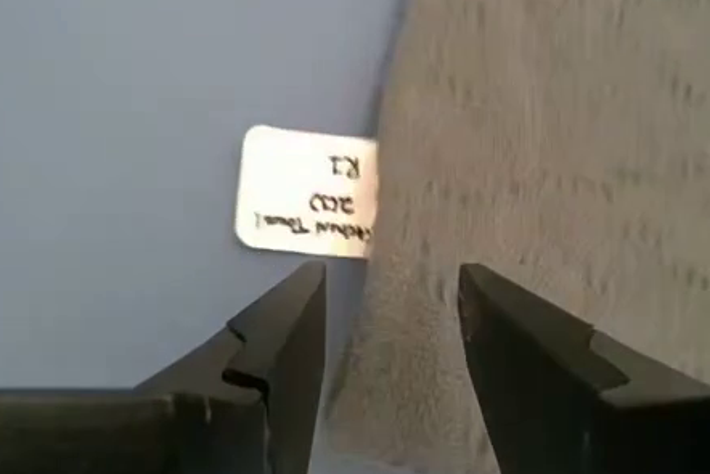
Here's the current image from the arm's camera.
Q1. How should the TCP move, along its own three axes, to reach the taupe towel located at (617, 111)?
A1. right 8.1 cm / up 2.3 cm / forward 7.3 cm

